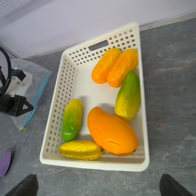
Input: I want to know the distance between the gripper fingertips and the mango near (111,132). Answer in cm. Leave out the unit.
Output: 17.9
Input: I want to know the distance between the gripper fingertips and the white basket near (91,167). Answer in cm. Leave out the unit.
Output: 16.2
